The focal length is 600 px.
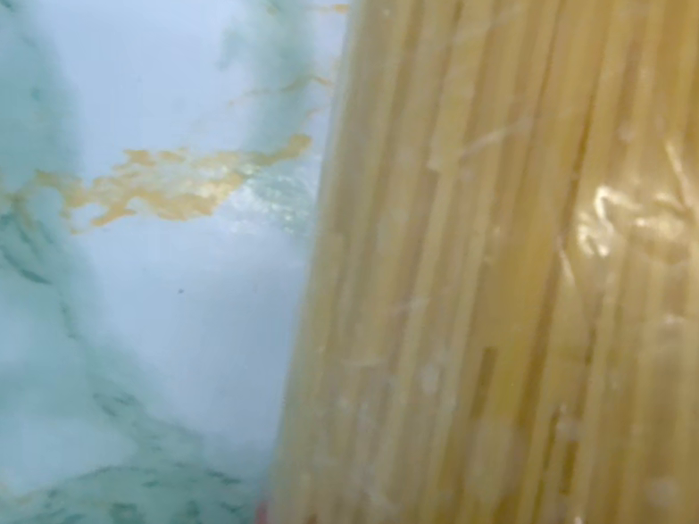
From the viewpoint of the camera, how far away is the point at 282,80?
10.2cm

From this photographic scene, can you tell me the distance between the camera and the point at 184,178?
10.4 cm

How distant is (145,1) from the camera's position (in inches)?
4.10

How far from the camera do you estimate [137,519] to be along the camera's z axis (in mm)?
108

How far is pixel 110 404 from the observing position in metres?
0.108

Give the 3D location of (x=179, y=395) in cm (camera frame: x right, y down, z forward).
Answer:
(-2.6, 2.0, 10.6)

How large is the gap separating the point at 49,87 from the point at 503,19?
0.075m

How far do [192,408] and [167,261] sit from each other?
0.89 inches

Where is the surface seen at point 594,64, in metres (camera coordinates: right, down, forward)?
(0.028, -0.021, 0.063)

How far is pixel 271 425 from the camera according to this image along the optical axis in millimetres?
104

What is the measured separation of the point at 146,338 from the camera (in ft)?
0.349

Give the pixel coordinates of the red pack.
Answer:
(620, 212)

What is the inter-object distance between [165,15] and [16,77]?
0.96 inches

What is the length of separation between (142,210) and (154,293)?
1.3 cm

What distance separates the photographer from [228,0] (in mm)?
102
